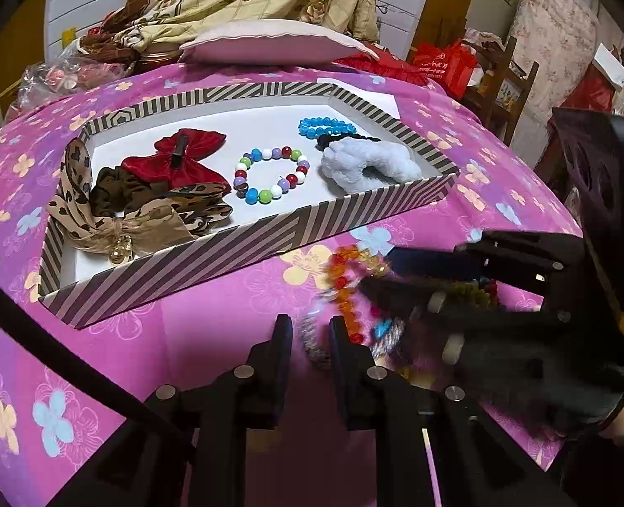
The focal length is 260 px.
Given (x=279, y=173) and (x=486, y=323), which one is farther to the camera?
(x=279, y=173)

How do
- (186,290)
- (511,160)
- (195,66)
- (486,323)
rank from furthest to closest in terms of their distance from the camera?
(511,160) → (195,66) → (186,290) → (486,323)

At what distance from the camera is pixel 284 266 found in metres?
0.152

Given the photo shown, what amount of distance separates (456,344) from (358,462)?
73 millimetres

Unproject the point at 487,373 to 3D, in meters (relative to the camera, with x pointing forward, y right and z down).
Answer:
(0.064, 0.059, 0.040)

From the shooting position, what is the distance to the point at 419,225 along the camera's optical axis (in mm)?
202

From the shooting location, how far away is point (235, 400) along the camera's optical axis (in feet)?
0.208

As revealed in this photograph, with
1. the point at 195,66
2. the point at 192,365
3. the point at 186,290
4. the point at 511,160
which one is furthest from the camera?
the point at 511,160

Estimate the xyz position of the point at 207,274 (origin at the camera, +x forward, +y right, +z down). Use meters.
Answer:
(0.129, -0.056, 0.011)

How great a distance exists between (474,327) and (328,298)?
82 mm

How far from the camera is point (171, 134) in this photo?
0.222 meters

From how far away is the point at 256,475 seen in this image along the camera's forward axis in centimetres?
8.0

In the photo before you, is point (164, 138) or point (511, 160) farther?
point (511, 160)

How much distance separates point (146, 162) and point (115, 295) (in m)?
0.103

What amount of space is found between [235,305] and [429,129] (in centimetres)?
43.1

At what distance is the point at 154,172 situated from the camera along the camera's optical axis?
147 mm

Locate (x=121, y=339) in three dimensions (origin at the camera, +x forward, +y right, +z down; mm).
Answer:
(103, -102, 46)

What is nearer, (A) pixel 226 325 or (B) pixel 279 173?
(A) pixel 226 325

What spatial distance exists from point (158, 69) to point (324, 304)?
2.056ft

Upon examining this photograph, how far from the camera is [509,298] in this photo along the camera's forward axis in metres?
0.172

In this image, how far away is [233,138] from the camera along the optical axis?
0.756ft

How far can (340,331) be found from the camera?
0.354ft

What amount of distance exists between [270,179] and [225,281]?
3.86 inches
